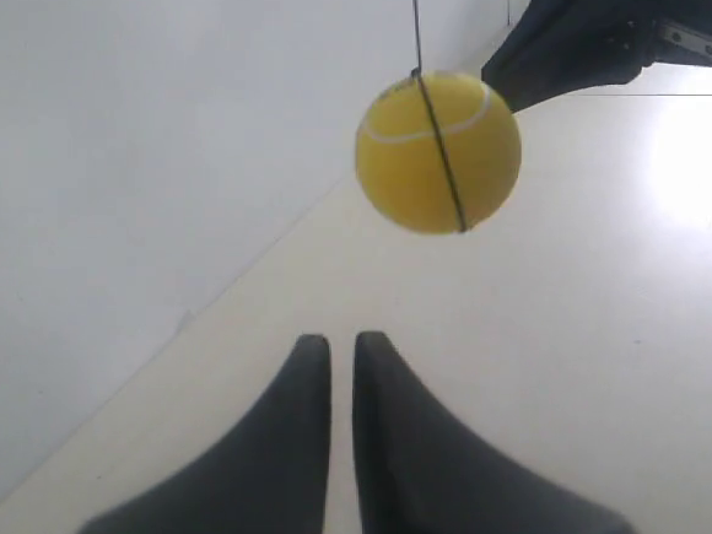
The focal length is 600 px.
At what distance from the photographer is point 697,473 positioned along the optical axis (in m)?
0.344

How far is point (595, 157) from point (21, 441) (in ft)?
1.954

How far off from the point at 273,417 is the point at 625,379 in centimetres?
37.6

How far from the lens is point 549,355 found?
17.14 inches

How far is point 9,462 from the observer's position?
412 millimetres

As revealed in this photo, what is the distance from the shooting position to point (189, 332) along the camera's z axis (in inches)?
20.90

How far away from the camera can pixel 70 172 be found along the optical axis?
1.337ft

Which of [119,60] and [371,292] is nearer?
[119,60]

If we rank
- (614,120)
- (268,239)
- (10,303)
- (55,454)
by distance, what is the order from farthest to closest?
(614,120) > (268,239) > (55,454) > (10,303)

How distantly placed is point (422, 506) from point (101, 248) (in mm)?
430

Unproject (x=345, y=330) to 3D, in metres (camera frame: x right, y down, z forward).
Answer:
(-0.009, 0.052, 0.495)

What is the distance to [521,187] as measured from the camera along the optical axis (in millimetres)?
637

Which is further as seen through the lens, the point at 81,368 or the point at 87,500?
the point at 81,368

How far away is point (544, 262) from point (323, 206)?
0.256m

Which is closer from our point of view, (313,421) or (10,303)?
(313,421)

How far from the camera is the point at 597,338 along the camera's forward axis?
44.0 cm

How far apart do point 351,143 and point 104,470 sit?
1.458 ft

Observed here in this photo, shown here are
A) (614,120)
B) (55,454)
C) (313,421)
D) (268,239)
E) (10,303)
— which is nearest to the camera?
(313,421)

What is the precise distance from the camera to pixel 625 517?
332 mm

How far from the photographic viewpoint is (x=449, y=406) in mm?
413

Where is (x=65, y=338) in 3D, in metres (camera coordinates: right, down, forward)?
(-0.207, 0.051, 0.432)

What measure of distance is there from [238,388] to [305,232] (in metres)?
0.217

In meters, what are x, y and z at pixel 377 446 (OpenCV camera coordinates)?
(0.003, 0.022, 0.077)
